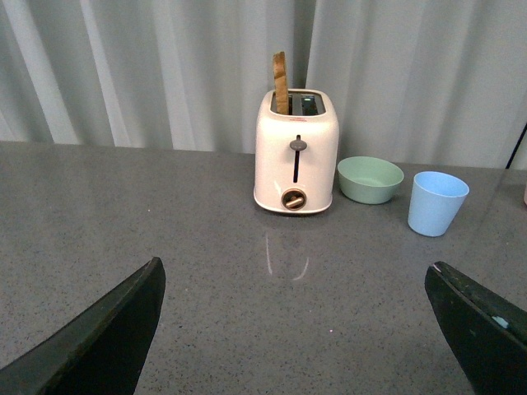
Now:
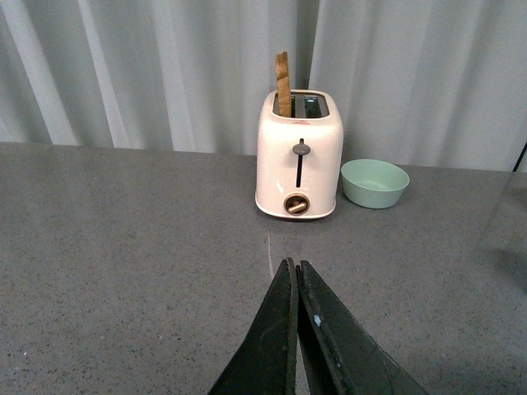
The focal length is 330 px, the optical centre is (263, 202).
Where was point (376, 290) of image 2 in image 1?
[371, 280]
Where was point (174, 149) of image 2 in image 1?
[174, 147]
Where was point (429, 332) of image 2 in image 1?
[421, 319]
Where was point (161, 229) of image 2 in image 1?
[162, 224]
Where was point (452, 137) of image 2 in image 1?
[446, 135]
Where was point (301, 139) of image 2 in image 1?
[298, 135]
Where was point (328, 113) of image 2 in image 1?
[324, 111]
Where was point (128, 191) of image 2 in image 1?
[129, 188]
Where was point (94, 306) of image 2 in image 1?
[97, 296]
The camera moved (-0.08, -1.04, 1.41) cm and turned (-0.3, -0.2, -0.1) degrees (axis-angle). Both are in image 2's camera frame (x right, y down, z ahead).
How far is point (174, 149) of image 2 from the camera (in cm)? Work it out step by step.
Match in image 1: (174, 147)
Lens distortion: small
Without the rotation = (174, 147) rotated by (0.3, 0.2, 0.1) degrees = (175, 145)
Disparity in y = 145 - 149 = -4 px, too small to triangulate
Depth by eye: about 79.4 cm
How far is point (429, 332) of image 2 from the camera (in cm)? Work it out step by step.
Match in image 1: (421, 319)
Lens distortion: small
Without the rotation = (421, 319) rotated by (0.3, 0.2, 0.1) degrees = (422, 318)
Disparity in y = 318 - 332 = -14 px
Pixels from centre = 318 - 202 = 116 px
Depth = (focal length * move down - pixels from centre * move ahead) / disparity = (330 * (-1.04) - 116 * 1.41) / (-14) = (-343.2 - 163.56) / (-14) = -506.76 / (-14) = 36.2 cm
